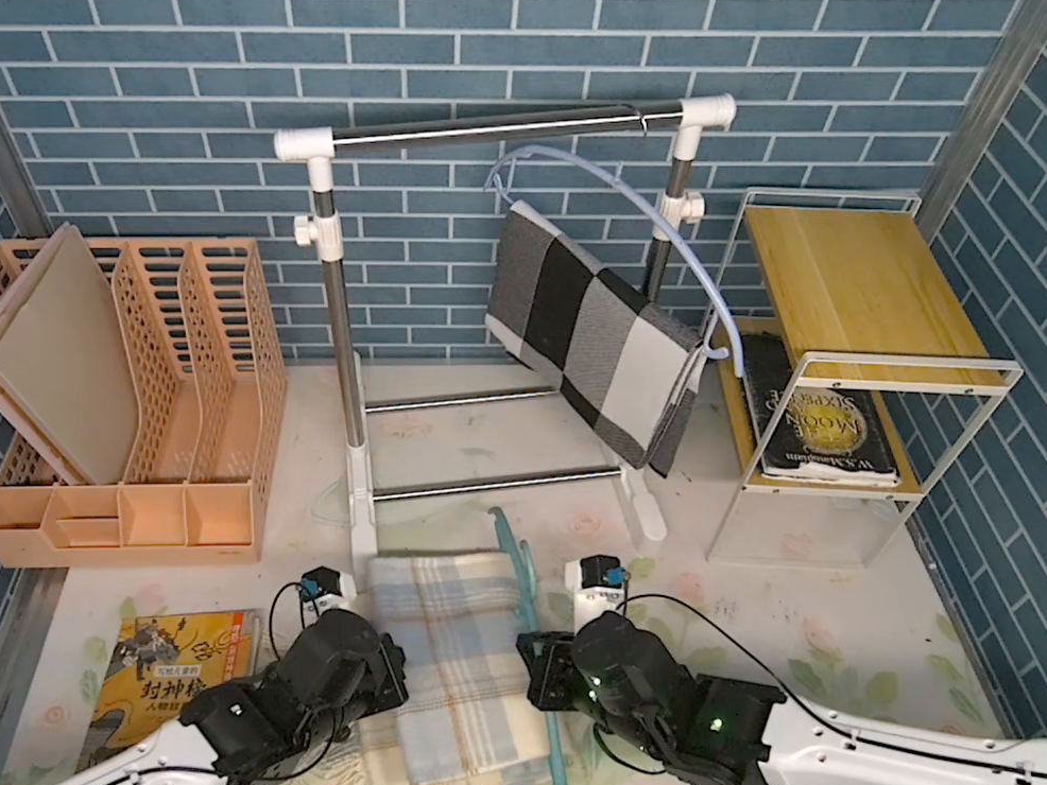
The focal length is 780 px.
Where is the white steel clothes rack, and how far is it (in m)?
(360, 489), 1.032 m
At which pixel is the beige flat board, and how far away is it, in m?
(63, 371), 1.036 m
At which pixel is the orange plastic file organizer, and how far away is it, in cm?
(204, 403), 104.2 cm
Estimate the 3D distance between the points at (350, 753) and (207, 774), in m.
0.320
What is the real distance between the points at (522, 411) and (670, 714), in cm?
61.8
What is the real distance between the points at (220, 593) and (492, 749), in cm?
39.8
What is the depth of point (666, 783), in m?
0.843
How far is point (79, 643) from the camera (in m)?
0.929
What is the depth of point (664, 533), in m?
0.994
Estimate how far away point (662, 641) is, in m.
0.610
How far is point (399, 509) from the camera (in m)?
1.063
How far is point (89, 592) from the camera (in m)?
0.976
